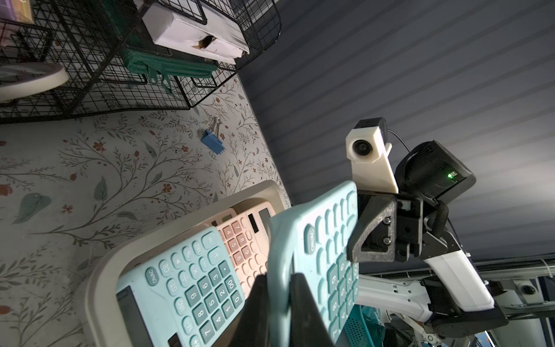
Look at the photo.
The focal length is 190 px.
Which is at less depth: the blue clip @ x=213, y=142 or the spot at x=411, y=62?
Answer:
The blue clip @ x=213, y=142
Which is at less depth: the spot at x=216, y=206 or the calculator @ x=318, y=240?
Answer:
The calculator @ x=318, y=240
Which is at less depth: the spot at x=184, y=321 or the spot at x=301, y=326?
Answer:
The spot at x=301, y=326
